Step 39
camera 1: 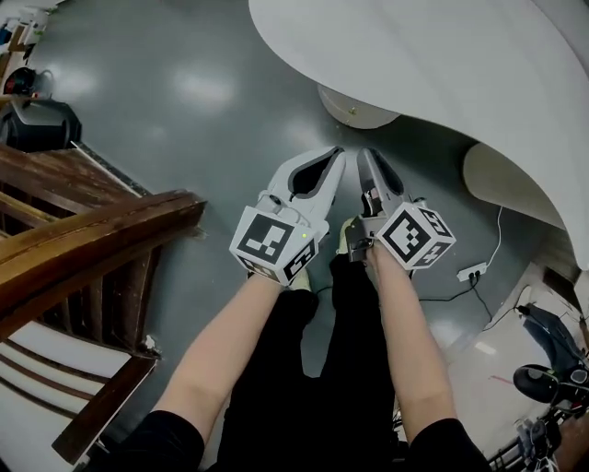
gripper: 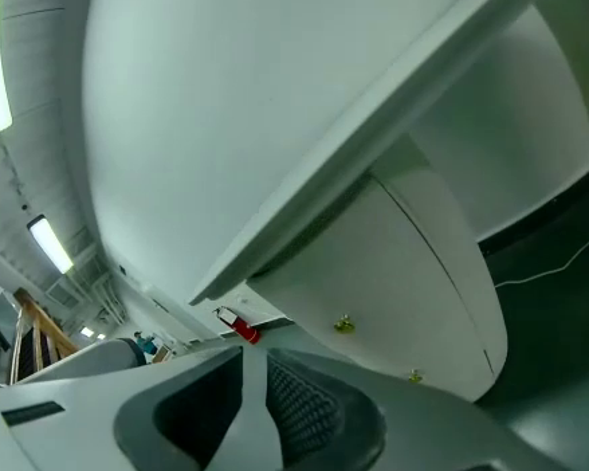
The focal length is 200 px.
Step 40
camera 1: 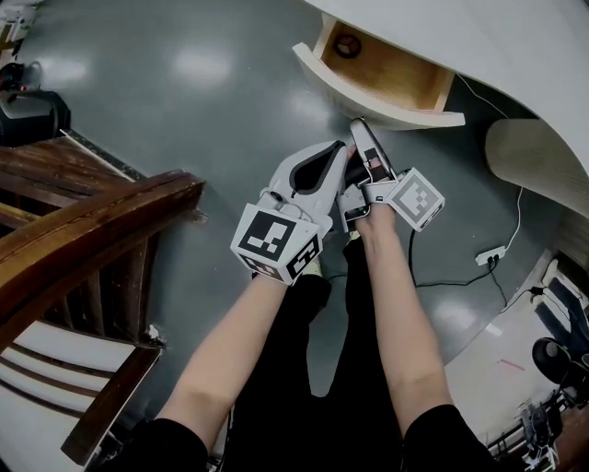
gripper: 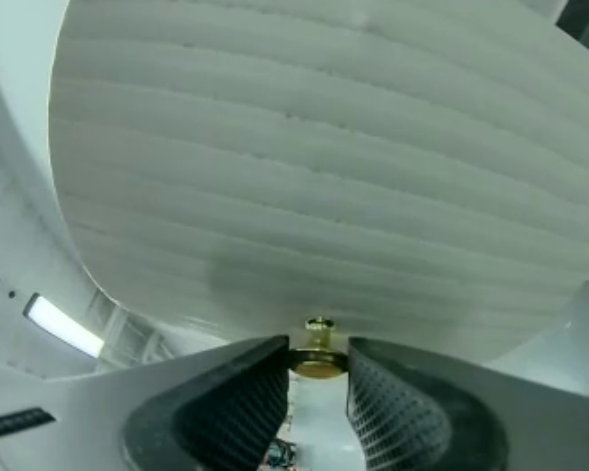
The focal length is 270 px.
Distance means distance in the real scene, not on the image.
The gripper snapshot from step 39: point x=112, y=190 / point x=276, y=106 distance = 1.5 m
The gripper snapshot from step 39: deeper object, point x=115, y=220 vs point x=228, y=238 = Point x=115, y=220
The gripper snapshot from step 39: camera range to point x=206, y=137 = 0.8 m
